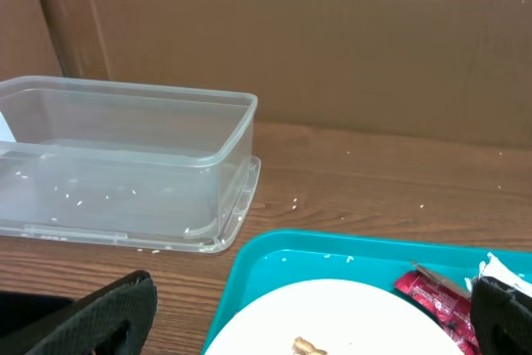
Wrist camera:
Fingertips: closer than 3 inches to the white plate at <344, 314>? Write 1 for yes and 0 for no.
Answer: 0
Is the red wrapper at <441, 300> at a distance of less than 20 inches from the tips of the gripper fingers? Write 1 for yes and 0 for no.
Answer: 1
